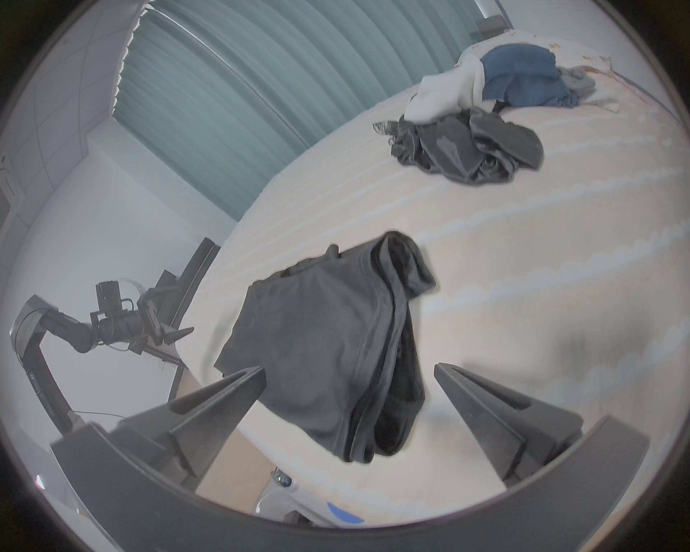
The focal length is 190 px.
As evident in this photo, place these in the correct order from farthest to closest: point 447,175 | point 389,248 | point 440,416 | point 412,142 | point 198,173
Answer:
point 198,173
point 412,142
point 447,175
point 389,248
point 440,416

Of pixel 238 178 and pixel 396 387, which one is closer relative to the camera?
pixel 396 387

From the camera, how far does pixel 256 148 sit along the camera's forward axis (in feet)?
4.802

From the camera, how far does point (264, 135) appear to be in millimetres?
1353

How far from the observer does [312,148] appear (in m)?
1.122

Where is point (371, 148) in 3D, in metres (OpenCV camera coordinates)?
(0.067, -0.325, 0.416)

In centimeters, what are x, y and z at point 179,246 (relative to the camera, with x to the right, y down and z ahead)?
(-204.5, -37.1, 181.4)

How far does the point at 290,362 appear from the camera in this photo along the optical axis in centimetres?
17.9

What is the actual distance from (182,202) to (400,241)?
2.828m

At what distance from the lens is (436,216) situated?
0.185 meters

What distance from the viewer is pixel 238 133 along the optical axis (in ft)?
4.310

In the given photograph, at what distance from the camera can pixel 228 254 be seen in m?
0.808

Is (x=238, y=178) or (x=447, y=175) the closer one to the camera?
(x=447, y=175)

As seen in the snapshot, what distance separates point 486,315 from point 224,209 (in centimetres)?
289.5

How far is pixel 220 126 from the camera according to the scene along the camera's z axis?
123.6 centimetres

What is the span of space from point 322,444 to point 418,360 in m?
0.103

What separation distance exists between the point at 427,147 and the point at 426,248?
157mm

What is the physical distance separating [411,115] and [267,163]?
6.070ft

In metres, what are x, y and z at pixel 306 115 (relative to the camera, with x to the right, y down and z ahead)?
(-0.308, -1.295, 1.195)

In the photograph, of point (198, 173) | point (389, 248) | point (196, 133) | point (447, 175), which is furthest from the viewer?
point (198, 173)

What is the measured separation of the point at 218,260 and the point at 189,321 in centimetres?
37.2

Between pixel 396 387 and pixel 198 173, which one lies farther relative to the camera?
pixel 198 173

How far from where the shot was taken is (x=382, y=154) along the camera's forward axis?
0.356 meters
